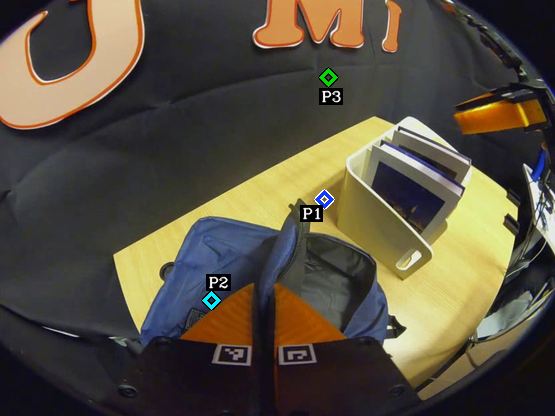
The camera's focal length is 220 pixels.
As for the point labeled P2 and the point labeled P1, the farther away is the point labeled P1.
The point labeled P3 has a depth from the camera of 0.451 meters.
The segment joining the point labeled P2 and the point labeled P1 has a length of 0.382 meters.
